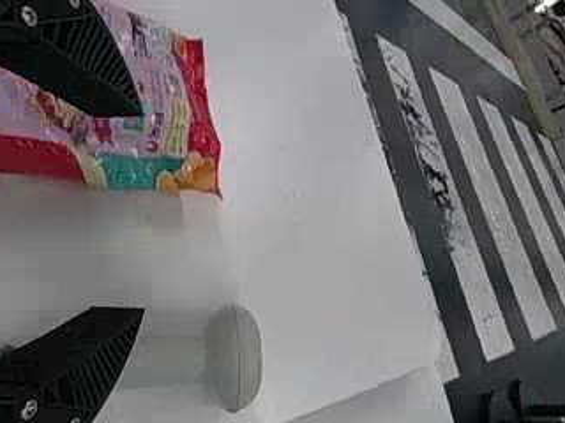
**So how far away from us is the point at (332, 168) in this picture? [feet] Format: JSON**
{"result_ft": 1.6}

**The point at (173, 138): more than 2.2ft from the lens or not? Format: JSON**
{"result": false}

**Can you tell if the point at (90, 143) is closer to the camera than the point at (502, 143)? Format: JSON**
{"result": true}

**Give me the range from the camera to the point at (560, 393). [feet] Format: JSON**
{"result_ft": 8.3}

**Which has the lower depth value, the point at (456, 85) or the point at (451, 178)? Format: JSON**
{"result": "point at (451, 178)"}

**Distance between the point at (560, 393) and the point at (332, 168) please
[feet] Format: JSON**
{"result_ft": 9.8}

